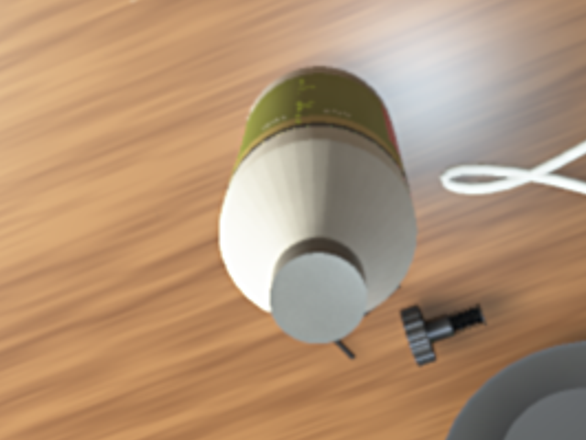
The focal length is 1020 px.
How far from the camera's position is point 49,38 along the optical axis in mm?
464

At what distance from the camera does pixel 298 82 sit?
43.7 cm

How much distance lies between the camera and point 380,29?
45.8 centimetres

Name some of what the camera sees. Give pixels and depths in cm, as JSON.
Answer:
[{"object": "bottle", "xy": [318, 205], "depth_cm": 33.0}, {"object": "bolt", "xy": [435, 328], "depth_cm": 48.8}]

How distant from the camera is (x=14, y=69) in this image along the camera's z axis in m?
0.469

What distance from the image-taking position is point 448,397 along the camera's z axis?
0.522m

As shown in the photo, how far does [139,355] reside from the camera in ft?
1.701
